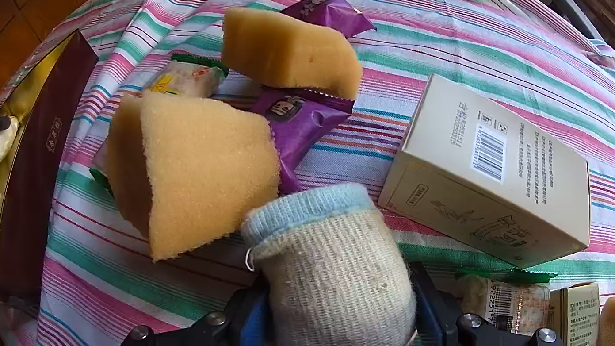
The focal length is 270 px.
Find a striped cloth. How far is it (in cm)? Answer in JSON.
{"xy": [443, 16], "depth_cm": 21.2}
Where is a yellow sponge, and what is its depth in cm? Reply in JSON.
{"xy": [273, 48], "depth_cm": 10.8}
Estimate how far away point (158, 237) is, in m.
0.07
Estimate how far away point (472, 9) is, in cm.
22.4
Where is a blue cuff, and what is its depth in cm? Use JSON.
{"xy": [296, 209], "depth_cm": 9.0}
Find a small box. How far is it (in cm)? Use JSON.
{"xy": [472, 171], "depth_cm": 9.0}
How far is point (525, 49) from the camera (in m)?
0.20
